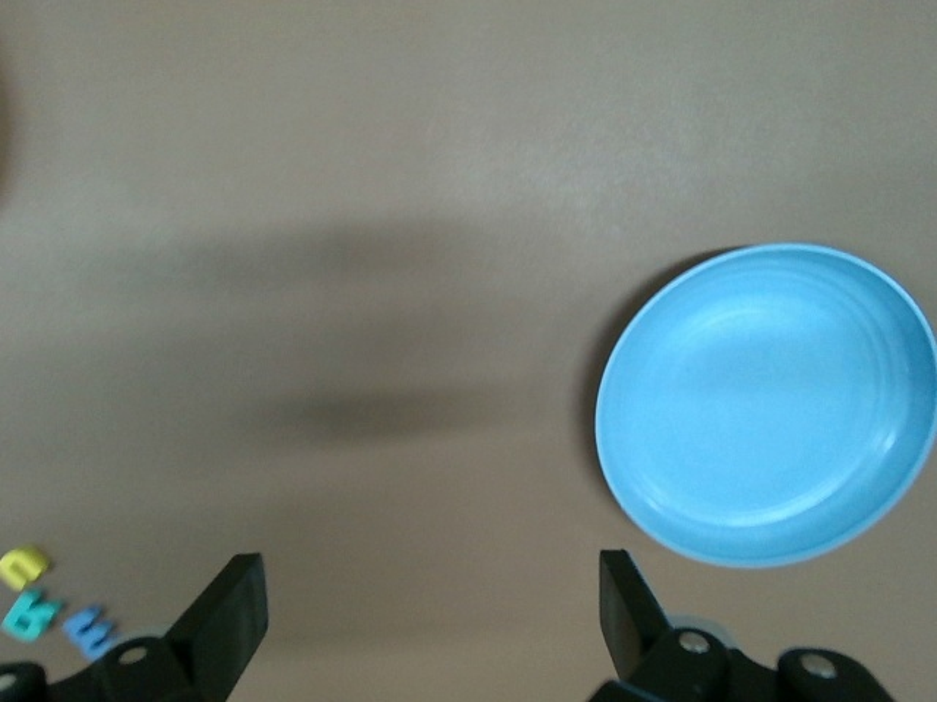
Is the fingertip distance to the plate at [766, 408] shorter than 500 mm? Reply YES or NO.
YES
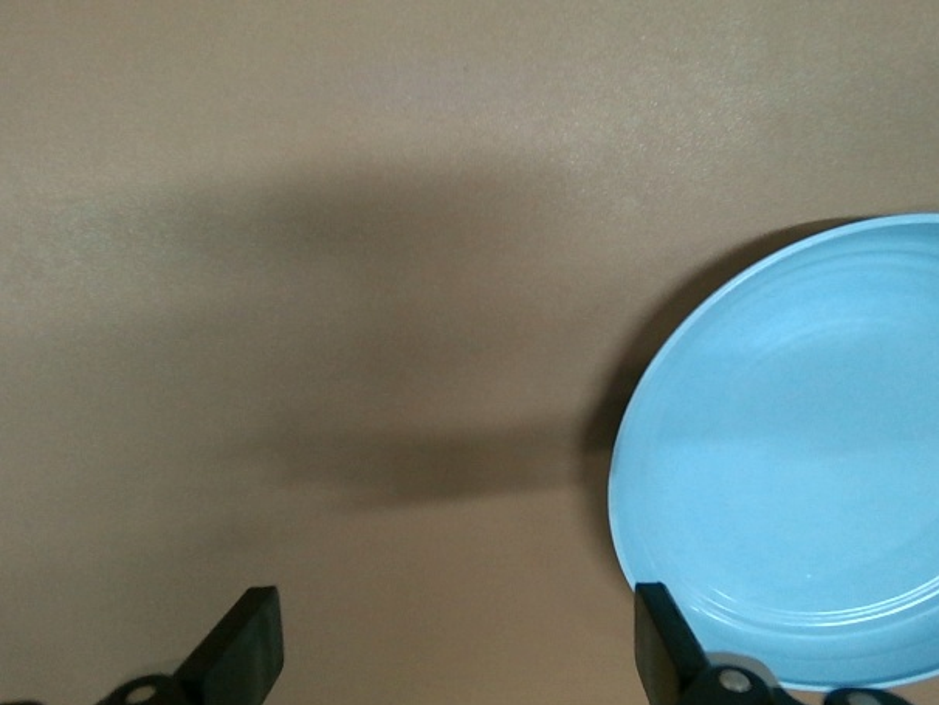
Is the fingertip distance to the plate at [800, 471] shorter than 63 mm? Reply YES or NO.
NO
